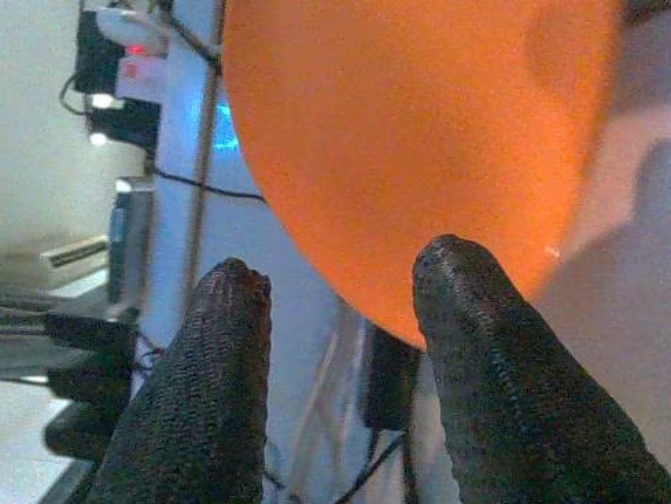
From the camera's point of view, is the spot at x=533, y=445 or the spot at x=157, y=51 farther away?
Of the spot at x=157, y=51 and the spot at x=533, y=445, the more remote from the camera is the spot at x=157, y=51.
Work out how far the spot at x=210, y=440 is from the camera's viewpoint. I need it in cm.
From the lens, the spot at x=210, y=440 is about 6.2cm away.
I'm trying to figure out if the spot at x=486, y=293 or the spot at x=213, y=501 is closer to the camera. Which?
Comparing how far the spot at x=486, y=293 and the spot at x=213, y=501 are from the camera, the nearer is the spot at x=213, y=501.
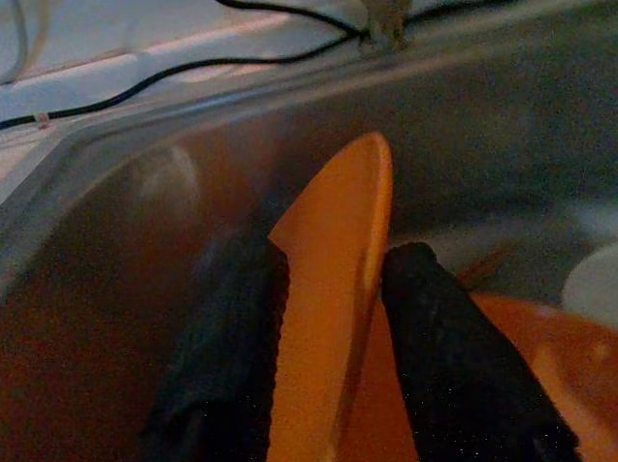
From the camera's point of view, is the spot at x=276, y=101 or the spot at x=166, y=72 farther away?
Of the spot at x=166, y=72 and the spot at x=276, y=101, the more remote from the camera is the spot at x=166, y=72.
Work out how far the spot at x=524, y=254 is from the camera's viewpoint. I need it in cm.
From the lens, the spot at x=524, y=254 is about 32.7cm away.
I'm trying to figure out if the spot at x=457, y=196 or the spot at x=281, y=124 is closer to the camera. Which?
Comparing how far the spot at x=457, y=196 and the spot at x=281, y=124 are from the camera, the nearer is the spot at x=281, y=124.
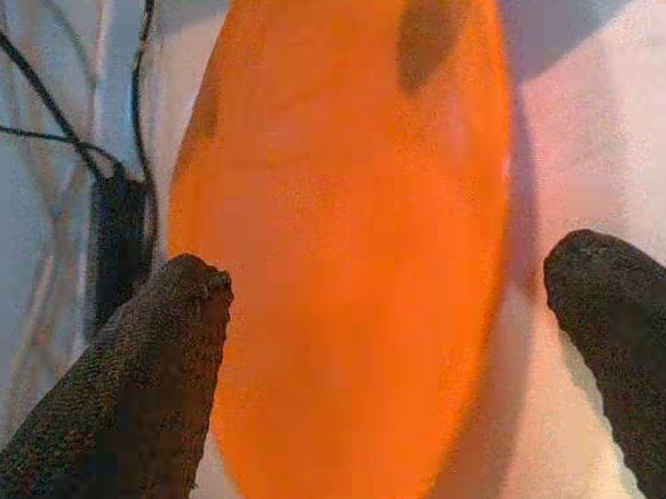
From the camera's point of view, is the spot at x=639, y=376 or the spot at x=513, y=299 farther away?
Of the spot at x=513, y=299 and the spot at x=639, y=376, the more remote from the camera is the spot at x=513, y=299.
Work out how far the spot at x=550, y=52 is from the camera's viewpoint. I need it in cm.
From the lens, the spot at x=550, y=52 is about 10.8cm away.
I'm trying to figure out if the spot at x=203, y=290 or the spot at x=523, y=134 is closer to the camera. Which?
Comparing how far the spot at x=203, y=290 and the spot at x=523, y=134 are from the camera, the nearer is the spot at x=203, y=290.
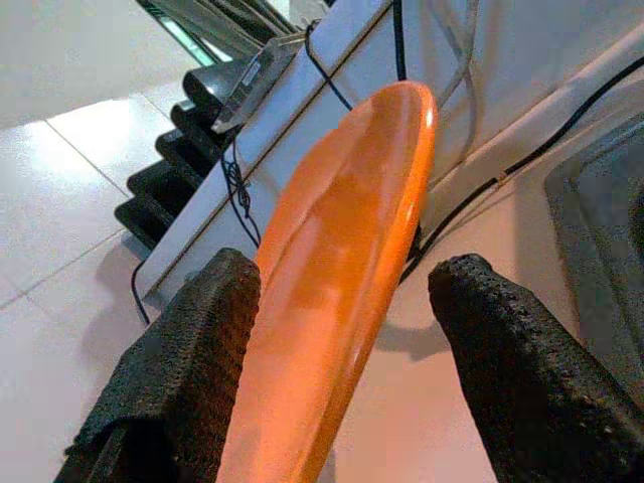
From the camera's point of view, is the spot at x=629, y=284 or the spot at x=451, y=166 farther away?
Of the spot at x=451, y=166 and the spot at x=629, y=284, the more remote from the camera is the spot at x=451, y=166.
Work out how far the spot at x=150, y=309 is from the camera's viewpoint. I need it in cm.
From the lens, the spot at x=150, y=309 is about 74.9cm away.
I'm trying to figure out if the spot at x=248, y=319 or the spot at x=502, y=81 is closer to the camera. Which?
Comparing how far the spot at x=248, y=319 and the spot at x=502, y=81 are from the camera, the nearer is the spot at x=248, y=319.
